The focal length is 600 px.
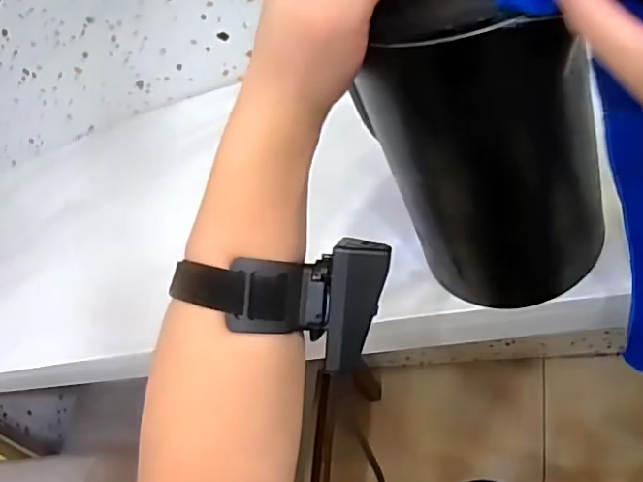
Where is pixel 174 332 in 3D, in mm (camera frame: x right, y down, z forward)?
(-75, 44, 293)

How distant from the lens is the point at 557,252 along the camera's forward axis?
38.5cm

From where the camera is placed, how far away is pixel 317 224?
50.3cm

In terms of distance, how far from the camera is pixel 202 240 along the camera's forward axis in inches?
11.63

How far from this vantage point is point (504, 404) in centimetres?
118.4

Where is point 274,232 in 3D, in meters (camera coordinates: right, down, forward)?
(-0.023, -0.004, 0.289)

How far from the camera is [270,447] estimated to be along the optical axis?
0.292m

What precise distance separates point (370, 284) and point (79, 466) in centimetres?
40.9

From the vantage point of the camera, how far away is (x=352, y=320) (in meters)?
0.311

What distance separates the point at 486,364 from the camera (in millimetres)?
1260

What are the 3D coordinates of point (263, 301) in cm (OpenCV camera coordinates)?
(-2.8, 2.8, 28.5)

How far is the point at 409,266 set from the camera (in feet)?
1.526

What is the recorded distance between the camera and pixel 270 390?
0.291 m
